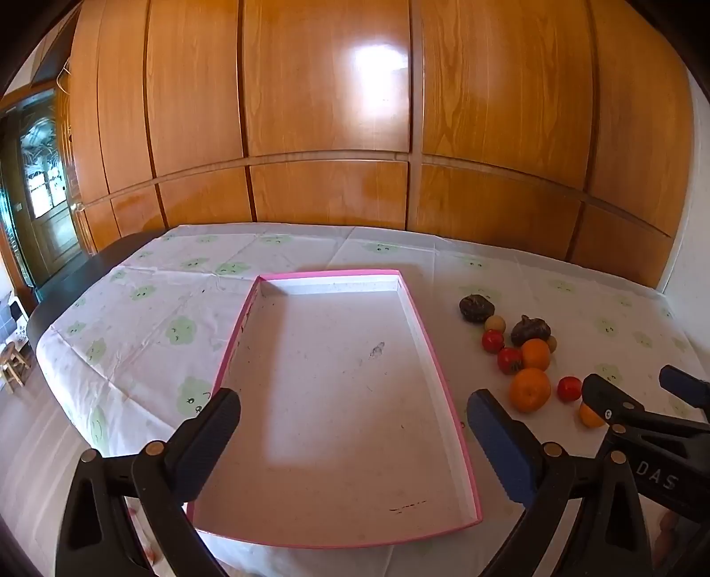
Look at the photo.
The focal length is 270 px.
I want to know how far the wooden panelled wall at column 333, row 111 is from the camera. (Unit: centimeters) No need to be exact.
44 centimeters

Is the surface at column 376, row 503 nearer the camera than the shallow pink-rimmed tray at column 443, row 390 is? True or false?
true

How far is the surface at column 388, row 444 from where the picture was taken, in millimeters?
193 millimeters

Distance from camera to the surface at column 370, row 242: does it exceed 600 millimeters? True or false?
false

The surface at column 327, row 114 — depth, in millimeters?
444 millimeters

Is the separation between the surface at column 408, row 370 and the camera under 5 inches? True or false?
false

